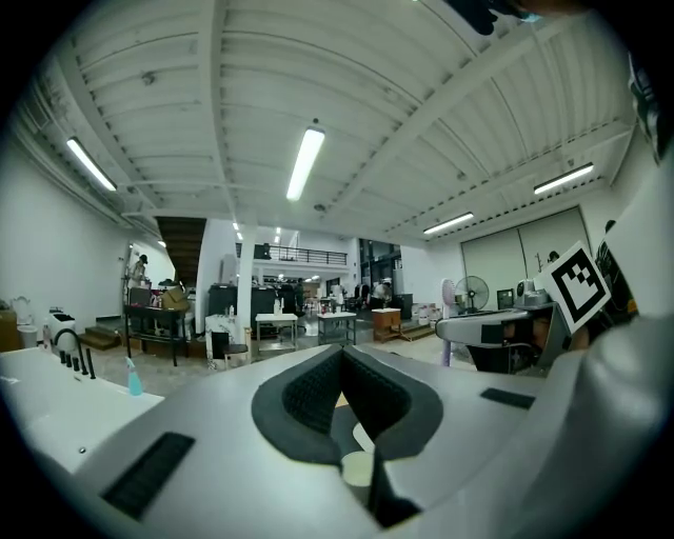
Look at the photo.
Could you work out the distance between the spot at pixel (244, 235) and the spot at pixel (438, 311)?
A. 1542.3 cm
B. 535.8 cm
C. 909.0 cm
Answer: B
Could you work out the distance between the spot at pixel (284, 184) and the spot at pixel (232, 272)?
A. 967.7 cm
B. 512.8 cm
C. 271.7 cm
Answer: C
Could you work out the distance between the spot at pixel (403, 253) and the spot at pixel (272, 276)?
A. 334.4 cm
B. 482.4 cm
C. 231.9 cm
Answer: B
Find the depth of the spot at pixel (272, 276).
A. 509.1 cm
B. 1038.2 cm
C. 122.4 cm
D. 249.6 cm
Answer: A
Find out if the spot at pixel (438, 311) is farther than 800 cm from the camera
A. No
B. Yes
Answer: A
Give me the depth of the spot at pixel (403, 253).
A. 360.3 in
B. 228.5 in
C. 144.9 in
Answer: B
